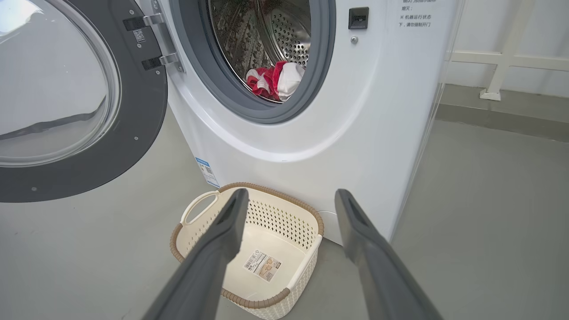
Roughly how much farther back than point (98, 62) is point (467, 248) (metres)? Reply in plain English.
Something like 0.117 metres.

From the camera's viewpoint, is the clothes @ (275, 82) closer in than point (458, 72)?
yes

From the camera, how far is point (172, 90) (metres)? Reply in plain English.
0.544 metres.

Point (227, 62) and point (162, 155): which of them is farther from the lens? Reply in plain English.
Point (162, 155) is deeper.

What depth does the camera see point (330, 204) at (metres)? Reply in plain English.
Depth: 0.452 metres.

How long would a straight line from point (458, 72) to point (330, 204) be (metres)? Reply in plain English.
1.072 metres or so.

